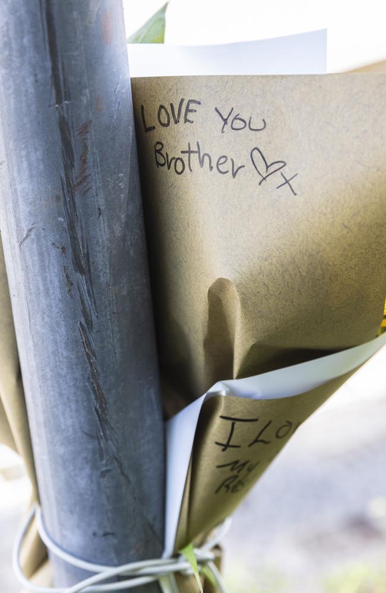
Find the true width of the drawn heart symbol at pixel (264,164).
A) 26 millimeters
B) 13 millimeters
A)
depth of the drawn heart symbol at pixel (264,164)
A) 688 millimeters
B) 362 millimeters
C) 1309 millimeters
A)
